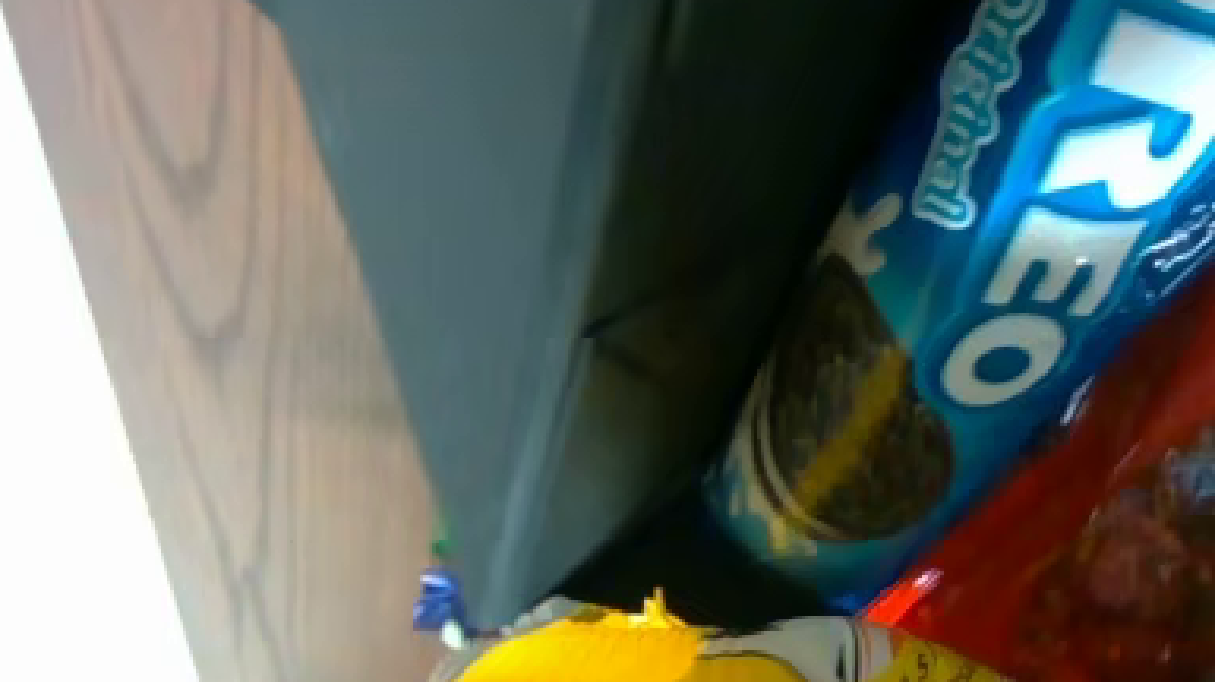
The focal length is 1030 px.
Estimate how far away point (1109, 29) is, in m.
0.11
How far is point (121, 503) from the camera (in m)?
0.65
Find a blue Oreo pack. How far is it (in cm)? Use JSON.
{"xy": [1169, 64], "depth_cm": 10.8}
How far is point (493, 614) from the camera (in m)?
0.18
